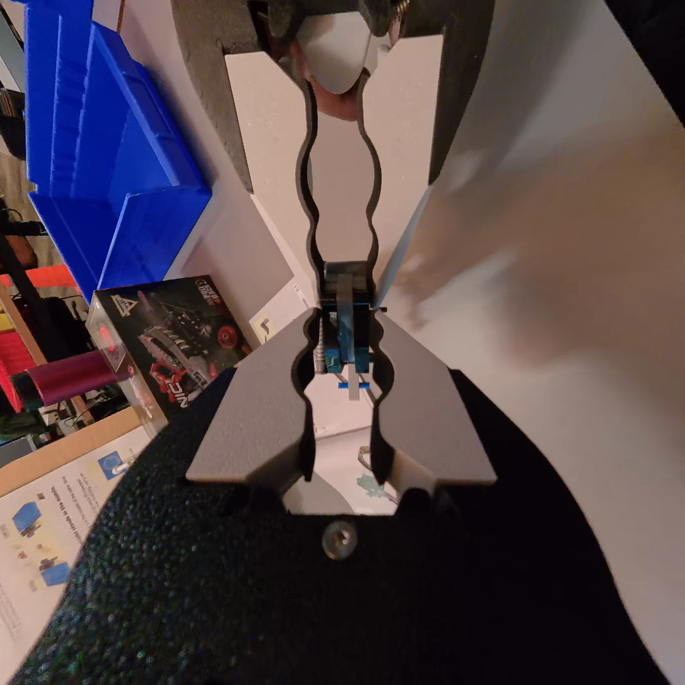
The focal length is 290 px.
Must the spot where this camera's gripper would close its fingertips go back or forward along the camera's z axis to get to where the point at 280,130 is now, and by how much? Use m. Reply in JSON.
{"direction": "back", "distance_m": 0.050}

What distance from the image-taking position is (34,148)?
40.3cm

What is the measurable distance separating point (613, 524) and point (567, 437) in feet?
0.254

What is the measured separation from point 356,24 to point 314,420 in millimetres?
365

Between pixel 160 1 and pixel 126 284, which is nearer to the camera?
pixel 160 1

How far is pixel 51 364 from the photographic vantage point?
419 mm

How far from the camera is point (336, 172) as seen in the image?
0.874ft

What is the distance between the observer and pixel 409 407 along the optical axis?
0.267 feet

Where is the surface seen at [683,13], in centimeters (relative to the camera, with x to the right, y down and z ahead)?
(16.6, -16.0, 14.0)

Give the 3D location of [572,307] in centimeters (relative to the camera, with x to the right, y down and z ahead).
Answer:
(16.0, -2.4, 20.0)

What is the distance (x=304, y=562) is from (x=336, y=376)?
0.963 ft

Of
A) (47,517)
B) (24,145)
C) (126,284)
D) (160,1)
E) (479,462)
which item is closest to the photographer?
(479,462)

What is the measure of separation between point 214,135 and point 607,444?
0.486 metres

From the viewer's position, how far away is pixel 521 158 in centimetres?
19.1

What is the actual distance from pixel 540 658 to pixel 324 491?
43.9 centimetres

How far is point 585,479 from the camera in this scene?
229mm

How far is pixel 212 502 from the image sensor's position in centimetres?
5.9

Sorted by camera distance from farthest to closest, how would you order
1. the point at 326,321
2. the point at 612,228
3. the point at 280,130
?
the point at 612,228 → the point at 326,321 → the point at 280,130

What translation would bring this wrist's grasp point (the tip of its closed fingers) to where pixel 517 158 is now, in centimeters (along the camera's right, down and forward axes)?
(11.7, -10.8, 3.9)

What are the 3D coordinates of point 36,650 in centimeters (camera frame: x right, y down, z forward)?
(-4.6, 4.7, 4.3)

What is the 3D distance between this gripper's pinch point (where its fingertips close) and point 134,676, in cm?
13.2

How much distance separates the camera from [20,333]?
1.278 meters

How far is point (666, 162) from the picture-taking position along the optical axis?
0.516ft

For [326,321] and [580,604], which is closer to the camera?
[580,604]

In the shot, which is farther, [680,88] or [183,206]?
[183,206]

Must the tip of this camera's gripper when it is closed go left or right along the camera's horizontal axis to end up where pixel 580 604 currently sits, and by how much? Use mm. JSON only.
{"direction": "right", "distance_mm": 38}

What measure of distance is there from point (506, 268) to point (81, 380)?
0.577 m
